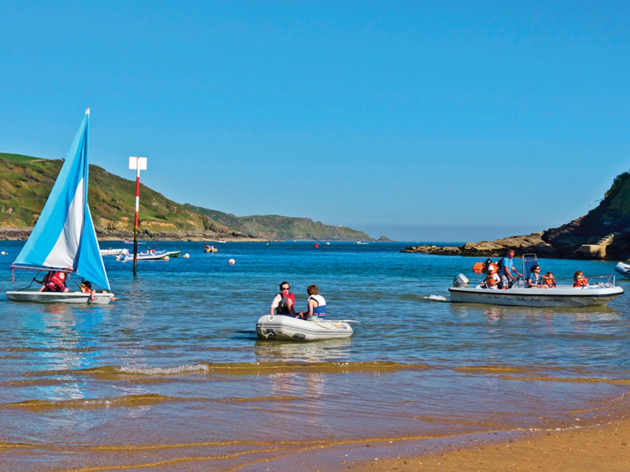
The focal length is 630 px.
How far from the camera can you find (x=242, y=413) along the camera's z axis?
976 cm

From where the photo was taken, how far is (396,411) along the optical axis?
9.95 meters

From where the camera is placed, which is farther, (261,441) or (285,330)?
(285,330)

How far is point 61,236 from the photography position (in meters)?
25.6

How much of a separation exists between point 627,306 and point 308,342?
727 inches

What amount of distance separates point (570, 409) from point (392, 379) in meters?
3.45

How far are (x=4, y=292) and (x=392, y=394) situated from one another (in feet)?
88.3

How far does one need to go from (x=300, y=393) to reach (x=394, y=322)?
11379 mm

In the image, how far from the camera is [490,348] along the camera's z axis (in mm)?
16406

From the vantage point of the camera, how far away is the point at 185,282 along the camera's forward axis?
42562 mm

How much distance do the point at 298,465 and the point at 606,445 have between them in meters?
4.04

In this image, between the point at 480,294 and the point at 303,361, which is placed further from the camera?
the point at 480,294

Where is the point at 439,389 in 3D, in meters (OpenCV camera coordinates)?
(2.28, 2.81, 11.53)

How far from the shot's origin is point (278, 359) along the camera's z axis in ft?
47.0

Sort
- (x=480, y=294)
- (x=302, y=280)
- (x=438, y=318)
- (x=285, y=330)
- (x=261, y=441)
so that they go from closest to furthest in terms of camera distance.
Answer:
1. (x=261, y=441)
2. (x=285, y=330)
3. (x=438, y=318)
4. (x=480, y=294)
5. (x=302, y=280)

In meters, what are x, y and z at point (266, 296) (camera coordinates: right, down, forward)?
(-2.50, 3.15, 32.84)

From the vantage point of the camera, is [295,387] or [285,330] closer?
[295,387]

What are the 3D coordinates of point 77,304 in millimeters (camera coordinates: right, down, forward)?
(-9470, 2734, 25203)

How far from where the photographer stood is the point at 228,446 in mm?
8117

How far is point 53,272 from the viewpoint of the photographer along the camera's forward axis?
86.5ft

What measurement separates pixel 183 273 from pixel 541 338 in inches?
1578

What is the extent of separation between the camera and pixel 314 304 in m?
17.5

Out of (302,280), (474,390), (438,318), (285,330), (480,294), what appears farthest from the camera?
(302,280)
